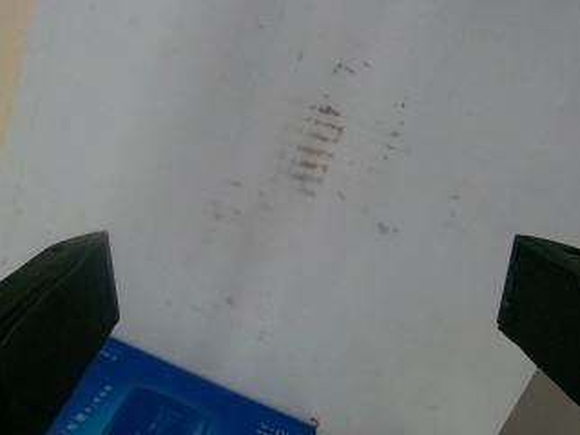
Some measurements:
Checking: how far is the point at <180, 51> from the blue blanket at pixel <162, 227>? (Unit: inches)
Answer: The camera can't see the blue blanket from here.
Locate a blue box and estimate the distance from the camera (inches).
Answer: <182, 405>, 12.3 inches
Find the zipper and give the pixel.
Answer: The camera can't see the zipper from here.
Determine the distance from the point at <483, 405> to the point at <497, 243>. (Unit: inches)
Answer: The distance is about 5.5 inches.
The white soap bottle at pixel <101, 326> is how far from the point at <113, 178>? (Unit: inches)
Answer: I can't tell, because I don't see any white soap bottle.
